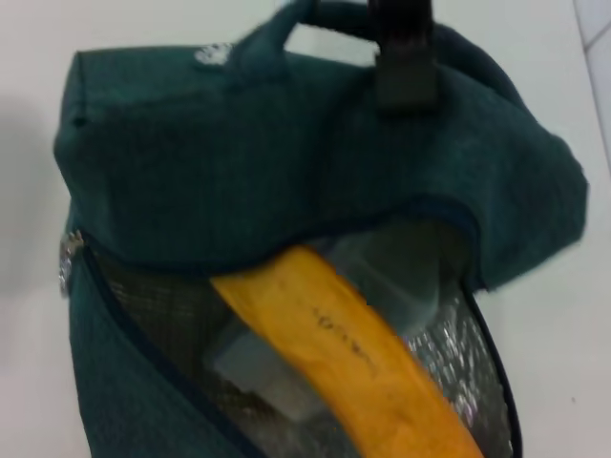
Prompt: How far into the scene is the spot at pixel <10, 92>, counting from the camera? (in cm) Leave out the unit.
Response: 38.5

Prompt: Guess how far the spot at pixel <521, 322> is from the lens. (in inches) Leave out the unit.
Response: 17.5

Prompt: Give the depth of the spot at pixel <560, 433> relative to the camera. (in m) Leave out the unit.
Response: 0.416

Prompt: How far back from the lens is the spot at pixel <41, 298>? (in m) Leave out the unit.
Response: 0.336

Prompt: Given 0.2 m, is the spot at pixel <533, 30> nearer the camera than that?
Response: nope

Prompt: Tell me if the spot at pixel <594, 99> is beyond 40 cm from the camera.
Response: yep

